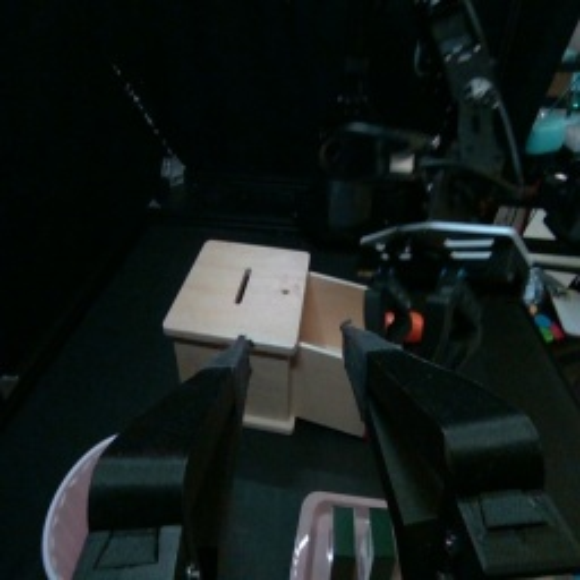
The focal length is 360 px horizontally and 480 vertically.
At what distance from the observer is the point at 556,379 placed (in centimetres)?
52.5

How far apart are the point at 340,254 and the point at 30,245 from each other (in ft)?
1.78

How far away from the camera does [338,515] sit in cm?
33.6

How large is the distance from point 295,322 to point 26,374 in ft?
1.32

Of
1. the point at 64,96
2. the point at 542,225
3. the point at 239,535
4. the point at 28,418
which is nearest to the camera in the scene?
the point at 239,535

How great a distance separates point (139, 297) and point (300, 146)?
53.2 cm

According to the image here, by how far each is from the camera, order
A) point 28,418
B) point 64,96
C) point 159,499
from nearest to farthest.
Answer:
1. point 159,499
2. point 28,418
3. point 64,96

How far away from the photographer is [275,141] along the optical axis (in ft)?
3.15

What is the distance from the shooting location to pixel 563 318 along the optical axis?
2.784 ft

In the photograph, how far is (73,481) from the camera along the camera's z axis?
0.28m

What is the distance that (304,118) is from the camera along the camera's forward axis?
36.37 inches

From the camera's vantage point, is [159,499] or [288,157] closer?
[159,499]

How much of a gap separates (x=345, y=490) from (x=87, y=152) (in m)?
0.64

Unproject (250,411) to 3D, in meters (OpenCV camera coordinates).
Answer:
(-0.052, 0.113, 0.452)

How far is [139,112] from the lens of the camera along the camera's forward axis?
2.808ft

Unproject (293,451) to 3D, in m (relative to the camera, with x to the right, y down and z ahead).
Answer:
(0.003, 0.148, 0.438)

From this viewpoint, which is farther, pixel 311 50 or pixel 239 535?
pixel 311 50

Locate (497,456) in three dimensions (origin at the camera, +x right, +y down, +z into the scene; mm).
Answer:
(42, 25, 72)

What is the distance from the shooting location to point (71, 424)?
469 millimetres

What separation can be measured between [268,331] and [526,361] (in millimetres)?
424

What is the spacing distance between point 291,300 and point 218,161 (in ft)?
2.22

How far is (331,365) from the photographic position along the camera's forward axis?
15.65 inches

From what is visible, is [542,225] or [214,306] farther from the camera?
[542,225]
